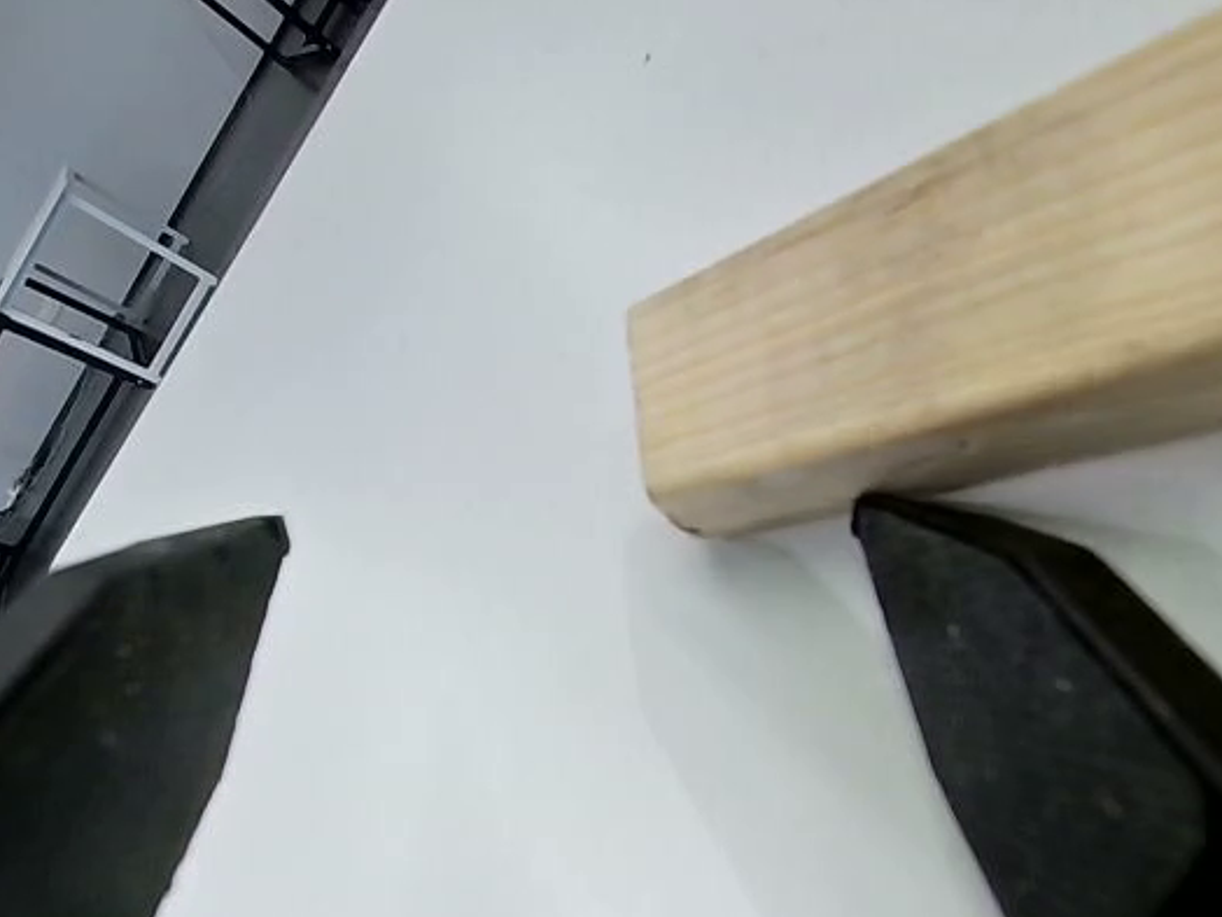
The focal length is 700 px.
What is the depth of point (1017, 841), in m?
0.066
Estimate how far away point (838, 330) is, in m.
0.092
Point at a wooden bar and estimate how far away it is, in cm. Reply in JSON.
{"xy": [1022, 302], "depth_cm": 7.8}
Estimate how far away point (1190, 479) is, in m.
0.082
